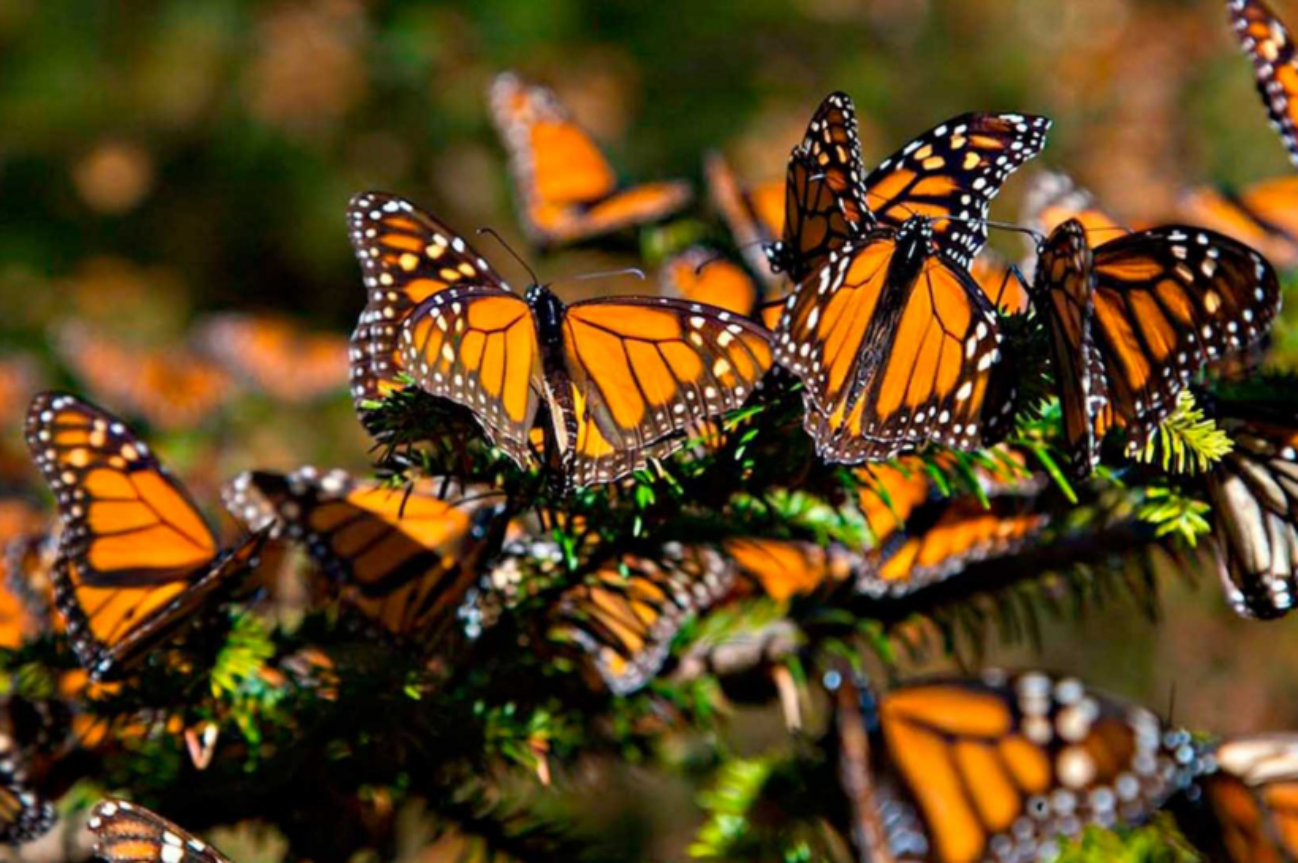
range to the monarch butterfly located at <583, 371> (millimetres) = 569
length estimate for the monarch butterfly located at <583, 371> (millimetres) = 86
